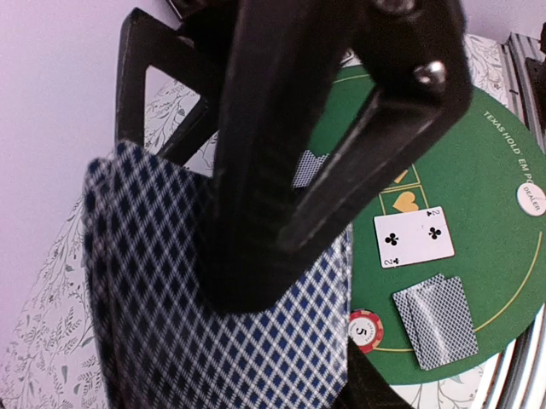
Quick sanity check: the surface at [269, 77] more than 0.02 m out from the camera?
yes

